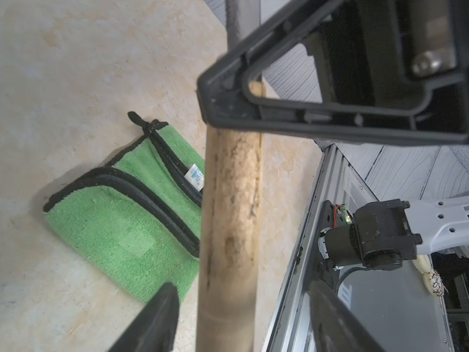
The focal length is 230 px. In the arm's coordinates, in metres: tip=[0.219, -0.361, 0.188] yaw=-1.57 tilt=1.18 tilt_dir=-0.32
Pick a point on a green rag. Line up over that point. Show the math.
Green rag: at (101, 221)
Going straight down, the gripper lands at: (124, 309)
Offset right in the picture ≈ -0.044 m
Offset up in the picture ≈ 0.059 m
Picture right, in the arm's axes = (cos(yaw), sin(yaw)) = (cos(-1.57), sin(-1.57)) = (0.001, -1.000)
Picture up, in the arm's axes = (-sin(yaw), cos(yaw)) = (1.000, 0.001)
Move = offset right × picture right + offset up × picture up = -0.044 × (0.001, -1.000) + 0.059 × (1.000, 0.001) = (0.059, 0.044) m
Target = tip + move = (0.219, -0.361) + (0.059, 0.044) = (0.278, -0.317) m
Distance to move = √(0.059² + 0.044²) = 0.074 m
Already lined up (within 0.02 m)? 0.074 ≥ 0.02, so no
